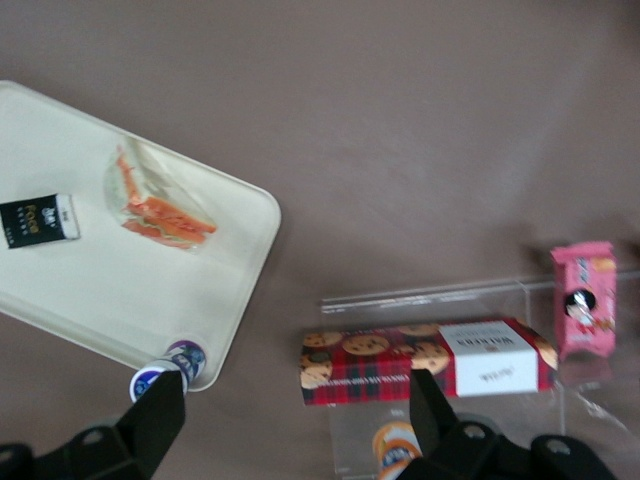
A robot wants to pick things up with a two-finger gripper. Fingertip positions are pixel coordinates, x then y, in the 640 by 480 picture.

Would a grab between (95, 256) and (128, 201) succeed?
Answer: No

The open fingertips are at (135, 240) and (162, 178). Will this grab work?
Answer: Yes

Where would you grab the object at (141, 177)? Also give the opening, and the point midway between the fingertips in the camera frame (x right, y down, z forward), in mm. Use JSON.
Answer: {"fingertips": [[131, 238], [168, 183]], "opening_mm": 76, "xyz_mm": [-195, -33, 430]}

